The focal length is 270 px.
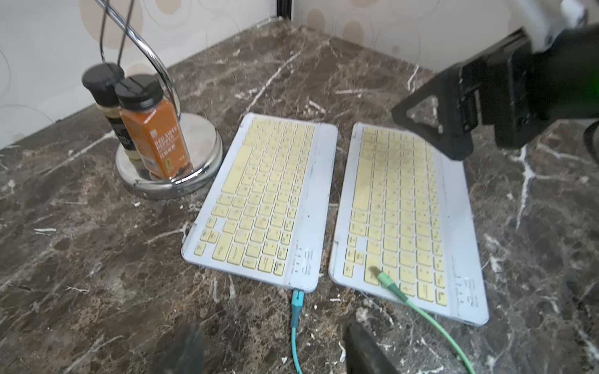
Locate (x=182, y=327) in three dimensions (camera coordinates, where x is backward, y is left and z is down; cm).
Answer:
(-24.4, 11.0, 12.3)

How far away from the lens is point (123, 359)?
0.225 m

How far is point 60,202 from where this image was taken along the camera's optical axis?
12.34 inches

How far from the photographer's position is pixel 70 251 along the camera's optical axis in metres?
0.278

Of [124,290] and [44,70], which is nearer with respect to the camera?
[124,290]

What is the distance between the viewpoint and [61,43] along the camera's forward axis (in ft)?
1.301

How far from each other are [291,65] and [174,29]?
0.836ft

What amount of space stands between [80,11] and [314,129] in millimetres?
417

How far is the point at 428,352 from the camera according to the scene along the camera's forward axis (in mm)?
252

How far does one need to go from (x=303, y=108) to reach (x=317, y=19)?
0.383 meters

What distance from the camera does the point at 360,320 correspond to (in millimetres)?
263

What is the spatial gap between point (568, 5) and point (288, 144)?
28.1cm

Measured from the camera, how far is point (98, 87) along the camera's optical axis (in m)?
0.253

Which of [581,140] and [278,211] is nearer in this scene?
[278,211]

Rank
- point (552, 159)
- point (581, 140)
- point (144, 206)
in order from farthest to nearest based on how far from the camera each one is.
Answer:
point (581, 140), point (552, 159), point (144, 206)

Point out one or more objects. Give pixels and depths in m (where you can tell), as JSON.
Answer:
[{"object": "blue cable", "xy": [294, 344]}, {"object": "bench", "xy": [56, 277], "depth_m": 0.259}, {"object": "blue plug", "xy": [297, 300], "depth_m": 0.262}]

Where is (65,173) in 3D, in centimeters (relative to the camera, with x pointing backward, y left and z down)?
(-34.2, 32.2, -1.7)

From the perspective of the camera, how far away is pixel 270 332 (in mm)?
249
